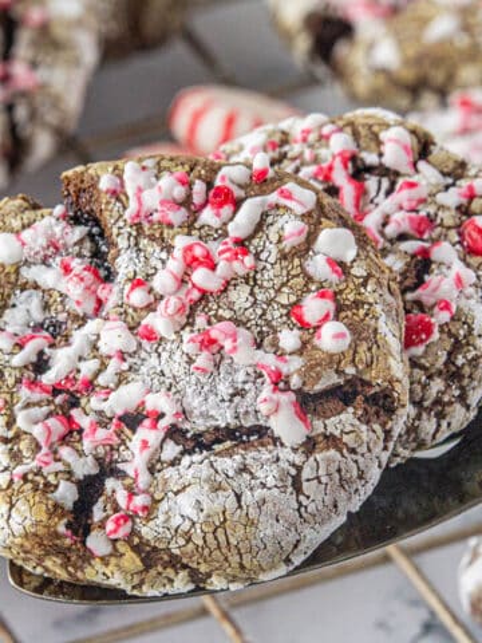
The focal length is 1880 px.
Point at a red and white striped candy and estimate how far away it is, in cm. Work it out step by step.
Pixel: (220, 115)
Edge pixels: (169, 122), (292, 107)
Apparent size = √((292 - 169)² + (122 - 107)²) = 124 px
Real size ≈ 2.9 cm
Depth = focal length × real size / apparent size = 1880 × 2.9 / 124 = 44.0 cm
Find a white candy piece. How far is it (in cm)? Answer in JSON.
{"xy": [398, 150], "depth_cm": 30.5}
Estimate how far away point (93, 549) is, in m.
0.287
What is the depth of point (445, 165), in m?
0.309
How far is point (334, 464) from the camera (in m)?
0.284
